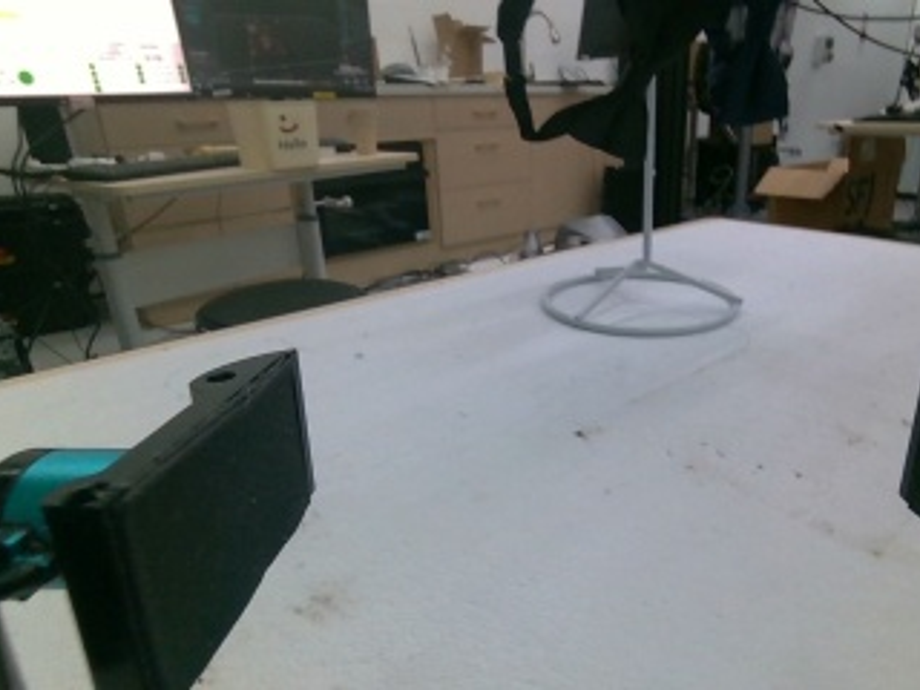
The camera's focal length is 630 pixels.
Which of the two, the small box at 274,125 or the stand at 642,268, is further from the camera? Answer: The small box is the farther one.
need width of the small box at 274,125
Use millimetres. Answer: I'd estimate 176 millimetres.
